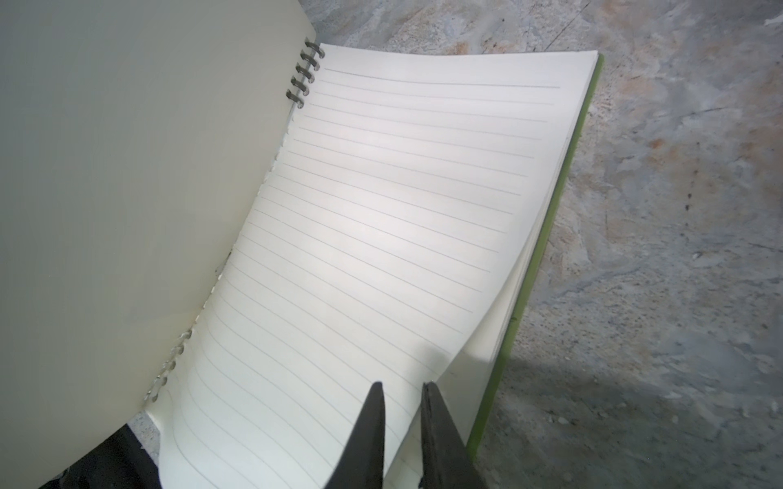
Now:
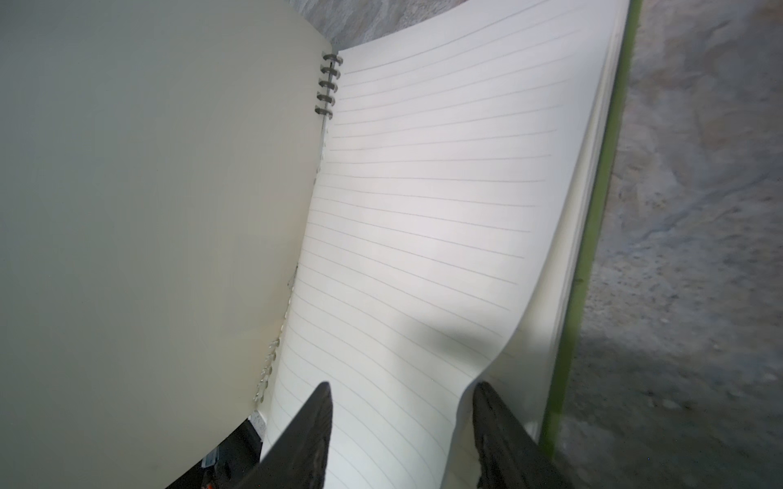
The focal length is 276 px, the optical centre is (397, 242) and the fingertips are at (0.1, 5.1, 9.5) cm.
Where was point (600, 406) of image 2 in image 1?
[515, 420]
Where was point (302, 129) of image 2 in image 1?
[269, 114]
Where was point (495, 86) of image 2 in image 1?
[472, 139]
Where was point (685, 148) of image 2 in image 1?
[596, 236]
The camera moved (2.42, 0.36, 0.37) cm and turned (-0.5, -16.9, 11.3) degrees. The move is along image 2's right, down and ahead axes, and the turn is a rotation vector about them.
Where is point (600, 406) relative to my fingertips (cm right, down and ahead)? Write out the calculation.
Match in image 1: (515, 420)
Lens distortion: small
Corrected for the turn = (515, 420) rotated by (0.5, 16.9, -11.3) degrees = (671, 415)
Parallax in x = 671 - 600 = 71 px
Pixels from centre = 671 - 397 = 274 px
Depth = (focal length * move right - pixels from centre * move ahead) / parallax = (276 * 2.42 - 274 * 0.37) / 71 = (667.92 - 101.38) / 71 = 566.54 / 71 = 8.0 cm
Right of the camera ≈ 5.9 cm
Down from the camera ≈ 4.5 cm
Offset = (right, down, depth) - fingertips = (5.9, 4.5, 8.0) - (0.1, 5.1, 9.5) = (5.8, -0.6, -1.5) cm
Would closing now pinch that exact spot? no
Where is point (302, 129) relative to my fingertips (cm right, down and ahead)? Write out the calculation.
Match in image 1: (269, 114)
Lens distortion: small
Corrected for the turn = (269, 114) rotated by (0.5, 16.9, -11.3) degrees = (338, 141)
Parallax in x = 338 - 302 = 36 px
Pixels from centre = 338 - 397 = -59 px
Depth = (focal length * move right - pixels from centre * move ahead) / parallax = (276 * 2.42 - (-59) * 0.37) / 36 = (667.92 - (-21.83)) / 36 = 689.75 / 36 = 19.2 cm
Right of the camera ≈ -6.6 cm
Down from the camera ≈ -7.3 cm
Offset = (right, down, depth) - fingertips = (-6.6, -7.3, 19.2) - (0.1, 5.1, 9.5) = (-6.7, -12.4, 9.7) cm
Would closing now pinch that exact spot? no
